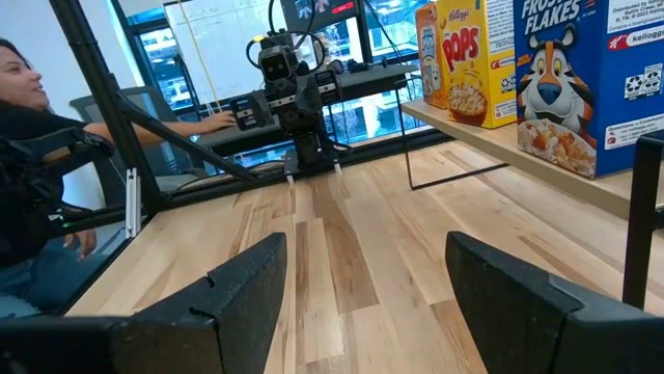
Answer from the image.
- the blue cereal box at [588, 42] horizontal side vs hand: Right.
- fingertips to the blue cereal box along approach axis: 8 cm.
- Vertical fingertip aim correction toward the blue cereal box (wrist cam): Up.
